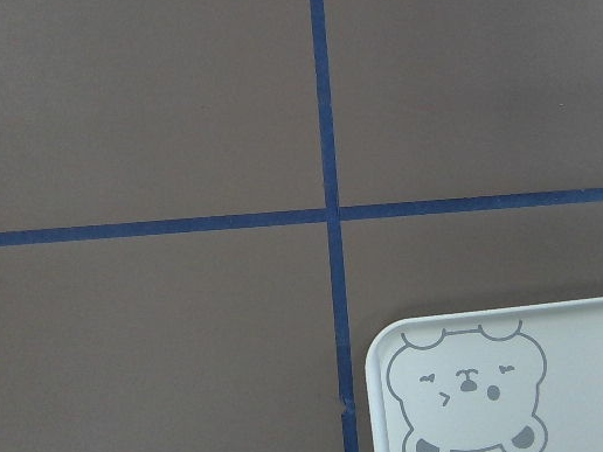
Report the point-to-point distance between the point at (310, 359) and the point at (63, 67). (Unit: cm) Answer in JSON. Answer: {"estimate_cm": 27.7}
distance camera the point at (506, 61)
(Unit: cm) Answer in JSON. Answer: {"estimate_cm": 39.0}
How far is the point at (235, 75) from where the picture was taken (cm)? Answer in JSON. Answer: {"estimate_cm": 39.6}
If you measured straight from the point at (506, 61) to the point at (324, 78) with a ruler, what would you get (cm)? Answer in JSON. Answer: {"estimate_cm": 13.5}
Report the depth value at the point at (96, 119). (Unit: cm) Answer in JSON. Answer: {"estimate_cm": 39.9}
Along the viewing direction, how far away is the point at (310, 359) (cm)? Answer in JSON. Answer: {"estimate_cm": 38.9}
